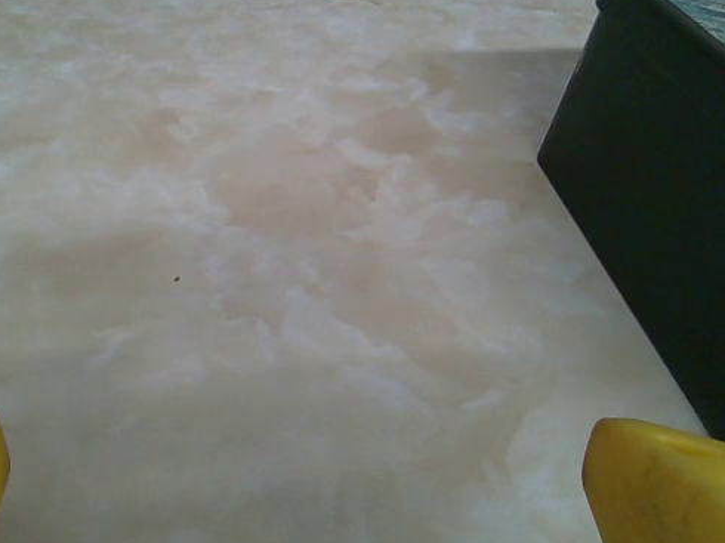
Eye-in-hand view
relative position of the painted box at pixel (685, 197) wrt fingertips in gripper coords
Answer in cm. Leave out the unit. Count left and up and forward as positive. [-11.9, +0.5, +9.4]
